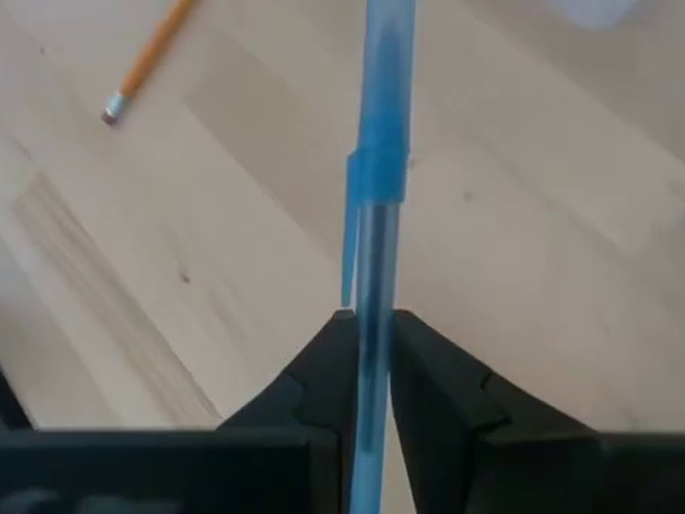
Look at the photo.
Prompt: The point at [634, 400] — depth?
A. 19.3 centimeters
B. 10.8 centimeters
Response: A

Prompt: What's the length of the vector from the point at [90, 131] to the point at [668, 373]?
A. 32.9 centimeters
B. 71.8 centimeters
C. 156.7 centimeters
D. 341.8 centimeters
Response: A

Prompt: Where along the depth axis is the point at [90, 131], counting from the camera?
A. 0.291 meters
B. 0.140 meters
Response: A

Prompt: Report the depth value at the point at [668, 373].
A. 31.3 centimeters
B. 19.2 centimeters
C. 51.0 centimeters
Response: B

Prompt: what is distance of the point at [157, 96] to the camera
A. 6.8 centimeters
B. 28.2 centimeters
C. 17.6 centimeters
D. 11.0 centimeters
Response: B

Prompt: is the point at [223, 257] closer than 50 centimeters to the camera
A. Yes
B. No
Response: A

